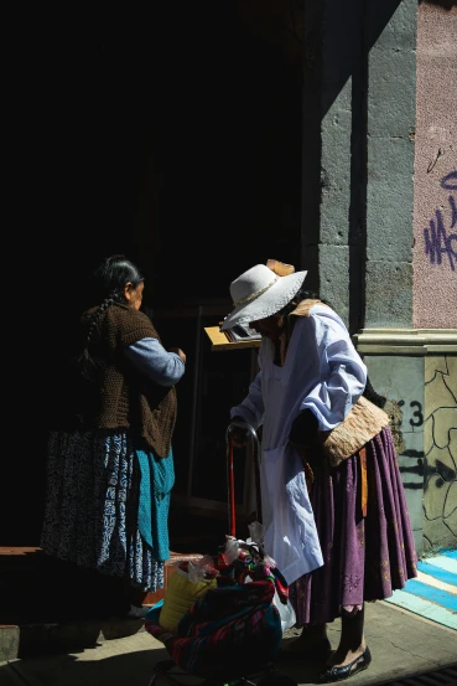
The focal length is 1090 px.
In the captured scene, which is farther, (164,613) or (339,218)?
(339,218)

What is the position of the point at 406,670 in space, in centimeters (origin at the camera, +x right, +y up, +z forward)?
(85, -156, 511)

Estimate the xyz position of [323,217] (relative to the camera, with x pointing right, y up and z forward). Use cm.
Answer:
(58, 76, 661)

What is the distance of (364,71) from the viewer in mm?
6736

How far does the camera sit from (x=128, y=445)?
5507 mm

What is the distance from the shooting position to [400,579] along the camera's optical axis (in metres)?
5.04

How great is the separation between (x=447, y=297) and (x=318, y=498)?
8.57 feet

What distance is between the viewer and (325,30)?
661cm

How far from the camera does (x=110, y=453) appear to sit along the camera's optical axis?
18.0ft

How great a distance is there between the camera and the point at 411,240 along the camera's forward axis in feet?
22.5

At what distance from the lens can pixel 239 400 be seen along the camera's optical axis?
727 centimetres

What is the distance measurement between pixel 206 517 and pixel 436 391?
70.8 inches

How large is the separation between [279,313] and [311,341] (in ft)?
0.71

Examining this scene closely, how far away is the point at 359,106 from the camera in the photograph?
674 cm

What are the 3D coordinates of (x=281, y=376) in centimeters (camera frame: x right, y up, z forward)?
(24, -15, 499)

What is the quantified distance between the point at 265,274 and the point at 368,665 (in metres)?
1.93

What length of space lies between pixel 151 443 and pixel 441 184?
2797 mm

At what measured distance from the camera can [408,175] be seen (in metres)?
6.83

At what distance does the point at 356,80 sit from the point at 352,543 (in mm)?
3136

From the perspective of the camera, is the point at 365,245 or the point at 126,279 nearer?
the point at 126,279

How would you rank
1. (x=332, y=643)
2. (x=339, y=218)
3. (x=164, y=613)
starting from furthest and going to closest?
(x=339, y=218) → (x=332, y=643) → (x=164, y=613)

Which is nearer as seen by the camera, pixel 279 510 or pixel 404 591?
pixel 279 510

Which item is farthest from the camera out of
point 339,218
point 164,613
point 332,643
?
point 339,218
